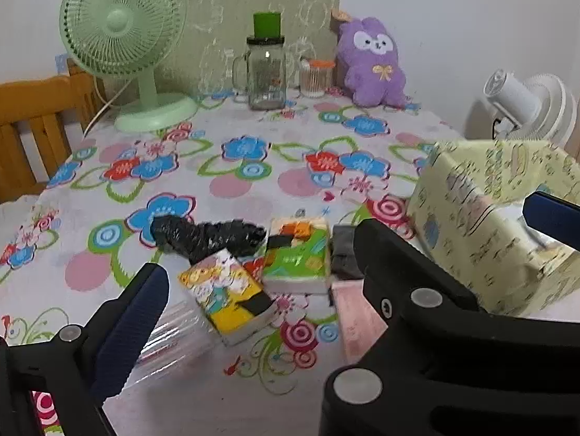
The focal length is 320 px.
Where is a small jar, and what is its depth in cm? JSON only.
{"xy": [315, 72], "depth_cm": 64.0}
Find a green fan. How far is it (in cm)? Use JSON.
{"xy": [122, 11], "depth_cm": 38.1}
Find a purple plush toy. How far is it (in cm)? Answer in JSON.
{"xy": [367, 51], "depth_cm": 61.4}
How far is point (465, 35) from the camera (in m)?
0.732
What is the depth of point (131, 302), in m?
0.084
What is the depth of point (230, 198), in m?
0.370
